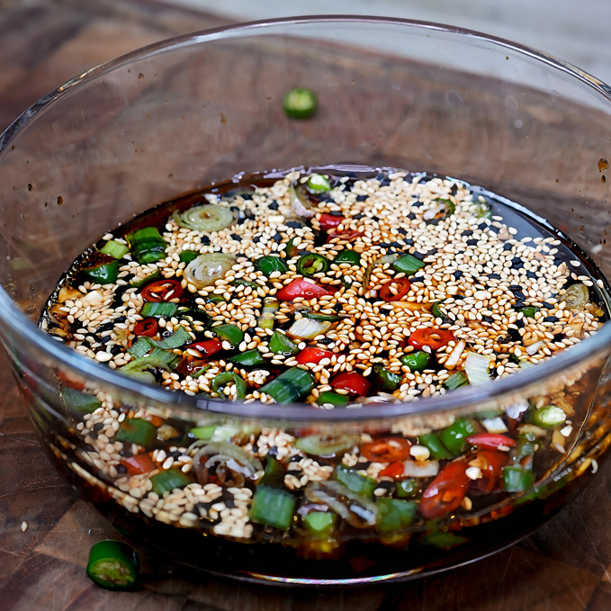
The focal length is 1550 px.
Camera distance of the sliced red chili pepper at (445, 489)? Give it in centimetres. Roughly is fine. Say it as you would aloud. Thirty-seven centimetres.
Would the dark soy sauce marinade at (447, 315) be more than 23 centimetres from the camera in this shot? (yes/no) Yes.
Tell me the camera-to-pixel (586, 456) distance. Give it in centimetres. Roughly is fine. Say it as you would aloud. Thirty-eight centimetres.
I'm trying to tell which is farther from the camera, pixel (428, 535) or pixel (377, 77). Pixel (377, 77).
